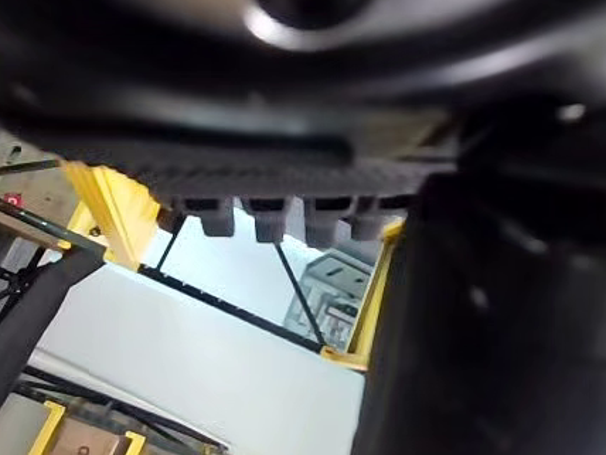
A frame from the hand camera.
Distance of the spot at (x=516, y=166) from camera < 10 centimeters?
yes
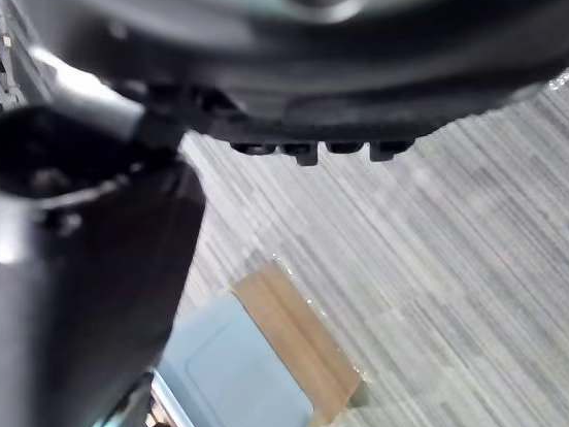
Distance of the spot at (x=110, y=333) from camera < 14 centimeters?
yes
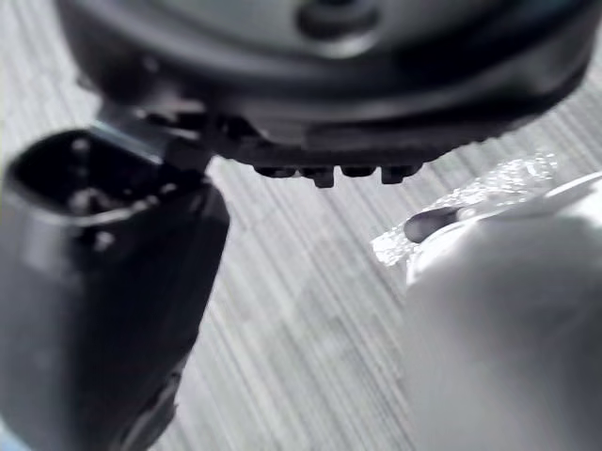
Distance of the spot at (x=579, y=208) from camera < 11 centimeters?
no
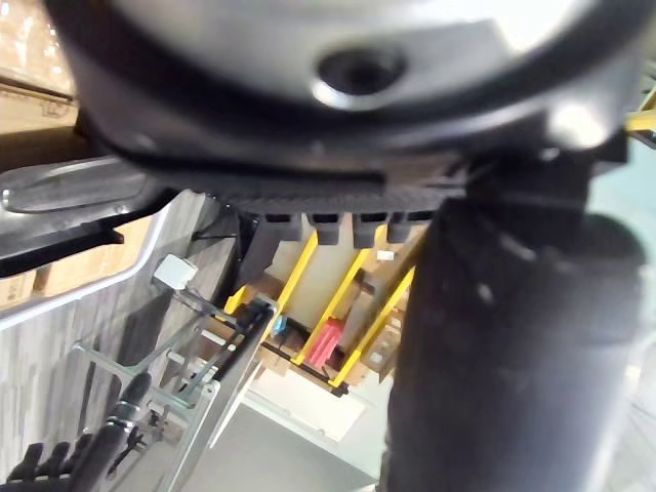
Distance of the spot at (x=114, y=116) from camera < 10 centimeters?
yes
